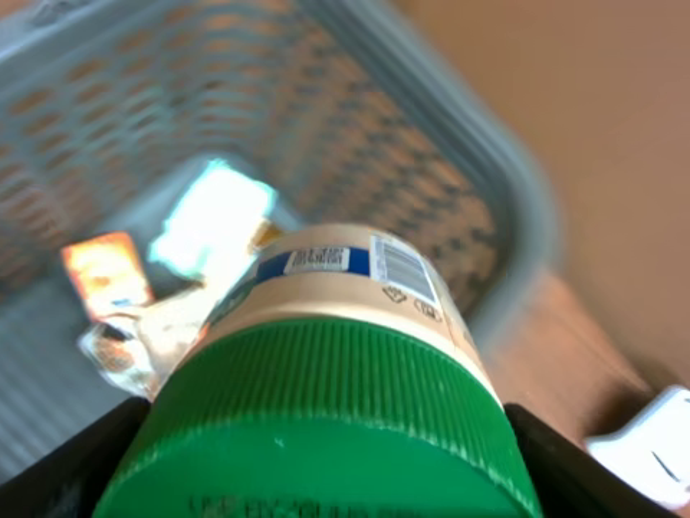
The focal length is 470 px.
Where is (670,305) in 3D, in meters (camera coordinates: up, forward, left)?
(-0.057, 0.586, -0.398)

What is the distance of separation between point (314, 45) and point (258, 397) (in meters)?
0.312

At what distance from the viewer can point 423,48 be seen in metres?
0.289

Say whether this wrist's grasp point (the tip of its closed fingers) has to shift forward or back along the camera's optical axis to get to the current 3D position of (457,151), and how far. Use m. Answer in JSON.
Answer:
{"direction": "forward", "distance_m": 0.220}

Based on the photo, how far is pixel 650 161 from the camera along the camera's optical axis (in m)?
0.510

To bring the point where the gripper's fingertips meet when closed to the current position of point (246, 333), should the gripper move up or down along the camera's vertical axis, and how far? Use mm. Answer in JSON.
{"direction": "up", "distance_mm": 21}

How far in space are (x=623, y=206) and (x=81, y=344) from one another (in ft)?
1.978

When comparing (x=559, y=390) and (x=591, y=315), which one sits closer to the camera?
(x=559, y=390)

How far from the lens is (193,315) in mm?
413

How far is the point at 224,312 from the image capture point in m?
0.091

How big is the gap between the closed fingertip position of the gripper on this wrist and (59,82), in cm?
27.4

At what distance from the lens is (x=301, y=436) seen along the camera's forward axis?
0.062m

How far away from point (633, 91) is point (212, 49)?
16.37 inches

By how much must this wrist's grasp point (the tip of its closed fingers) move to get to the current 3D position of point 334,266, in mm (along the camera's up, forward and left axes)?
(32, 4, -3)

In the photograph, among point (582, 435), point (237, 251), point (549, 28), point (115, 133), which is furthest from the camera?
point (582, 435)

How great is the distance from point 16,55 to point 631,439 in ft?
2.230

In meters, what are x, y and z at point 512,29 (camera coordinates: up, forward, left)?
(0.263, 0.541, -0.191)

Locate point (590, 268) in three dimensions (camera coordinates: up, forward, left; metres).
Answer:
(-0.013, 0.644, -0.331)

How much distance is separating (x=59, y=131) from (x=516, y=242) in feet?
0.997

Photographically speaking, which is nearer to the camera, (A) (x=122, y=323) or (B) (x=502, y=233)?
(B) (x=502, y=233)

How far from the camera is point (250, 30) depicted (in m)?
0.340

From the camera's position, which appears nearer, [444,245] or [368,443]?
[368,443]

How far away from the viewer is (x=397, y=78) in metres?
0.303

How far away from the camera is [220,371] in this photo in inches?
2.83

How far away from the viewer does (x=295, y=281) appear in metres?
0.092

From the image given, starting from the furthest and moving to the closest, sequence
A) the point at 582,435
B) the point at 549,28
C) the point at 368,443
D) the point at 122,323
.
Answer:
1. the point at 582,435
2. the point at 549,28
3. the point at 122,323
4. the point at 368,443

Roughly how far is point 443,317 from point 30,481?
7.3 centimetres
